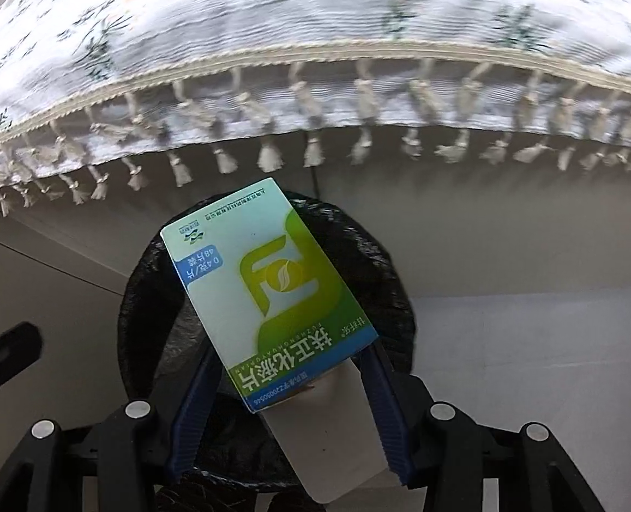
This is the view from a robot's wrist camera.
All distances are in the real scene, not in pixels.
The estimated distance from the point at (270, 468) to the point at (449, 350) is 71cm.
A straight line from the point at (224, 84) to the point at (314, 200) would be 17cm long.
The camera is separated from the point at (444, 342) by 85cm.
